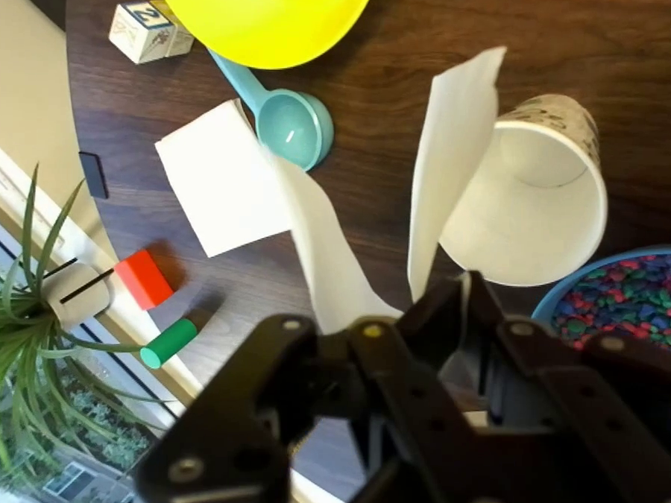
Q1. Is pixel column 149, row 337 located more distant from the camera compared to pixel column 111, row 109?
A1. yes

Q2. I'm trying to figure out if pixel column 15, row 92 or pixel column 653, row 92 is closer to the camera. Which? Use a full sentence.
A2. Looking at pixel column 15, row 92 and pixel column 653, row 92, the camera sits closer to pixel column 653, row 92.

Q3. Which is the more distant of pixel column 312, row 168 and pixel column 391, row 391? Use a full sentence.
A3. Between pixel column 312, row 168 and pixel column 391, row 391, the more distant from the lens is pixel column 312, row 168.

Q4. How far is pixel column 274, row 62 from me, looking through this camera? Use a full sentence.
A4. The distance between the lens and pixel column 274, row 62 is 353 mm.

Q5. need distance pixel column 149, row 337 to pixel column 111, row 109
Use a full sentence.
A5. The 3D distance between pixel column 149, row 337 and pixel column 111, row 109 comes to 606 mm.

